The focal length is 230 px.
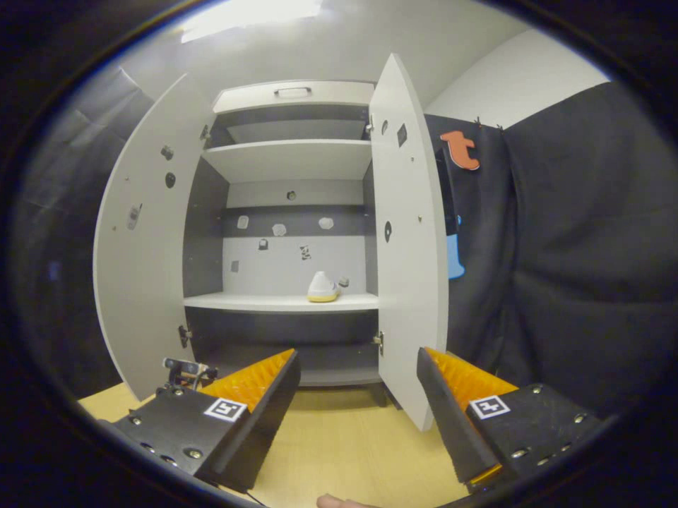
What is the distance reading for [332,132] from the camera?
2.284ft

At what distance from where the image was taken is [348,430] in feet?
1.185

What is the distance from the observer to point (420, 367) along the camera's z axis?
130 mm

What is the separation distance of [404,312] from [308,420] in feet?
1.348

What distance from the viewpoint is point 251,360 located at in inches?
20.57

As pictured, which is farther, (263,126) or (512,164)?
(512,164)

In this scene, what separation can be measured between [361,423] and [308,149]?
2.676 feet

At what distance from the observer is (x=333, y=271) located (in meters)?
0.772

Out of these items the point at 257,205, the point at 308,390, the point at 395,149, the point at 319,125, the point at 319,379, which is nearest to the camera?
the point at 395,149

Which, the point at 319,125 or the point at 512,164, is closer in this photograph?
the point at 319,125

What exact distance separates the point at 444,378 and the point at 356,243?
0.702m

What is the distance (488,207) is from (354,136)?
0.692 meters

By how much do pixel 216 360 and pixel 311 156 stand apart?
2.341 feet

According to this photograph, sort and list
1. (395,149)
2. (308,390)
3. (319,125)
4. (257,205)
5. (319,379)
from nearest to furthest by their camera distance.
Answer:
(395,149)
(319,379)
(308,390)
(319,125)
(257,205)

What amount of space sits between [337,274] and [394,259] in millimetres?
422

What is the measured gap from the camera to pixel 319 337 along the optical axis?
2.363 feet

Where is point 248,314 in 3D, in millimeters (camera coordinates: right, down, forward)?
(-312, 229, 701)

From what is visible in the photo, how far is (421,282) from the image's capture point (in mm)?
261

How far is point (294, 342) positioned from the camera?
692 mm

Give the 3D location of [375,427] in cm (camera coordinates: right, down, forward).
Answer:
(7.2, 45.1, 36.7)

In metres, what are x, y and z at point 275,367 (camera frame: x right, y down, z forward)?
(-0.039, 0.076, 0.115)

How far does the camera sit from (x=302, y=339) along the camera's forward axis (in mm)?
711

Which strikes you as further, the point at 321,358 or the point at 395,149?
the point at 321,358
